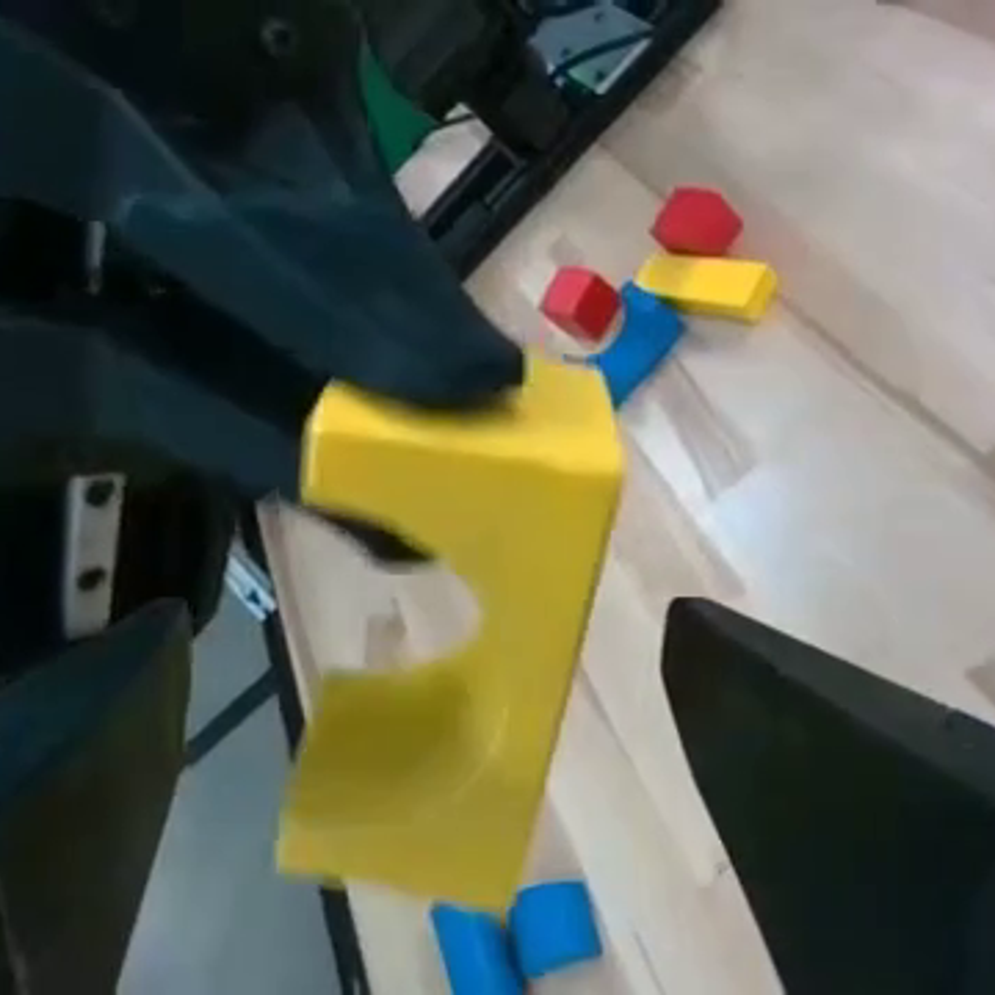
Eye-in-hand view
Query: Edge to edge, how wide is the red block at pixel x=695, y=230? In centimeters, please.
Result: 4.1 cm
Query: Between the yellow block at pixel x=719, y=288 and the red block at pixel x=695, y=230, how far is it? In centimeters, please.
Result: 3.8 cm
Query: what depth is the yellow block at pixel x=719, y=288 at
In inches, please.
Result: 17.8 in
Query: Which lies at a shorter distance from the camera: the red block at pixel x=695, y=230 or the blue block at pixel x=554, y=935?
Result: the blue block
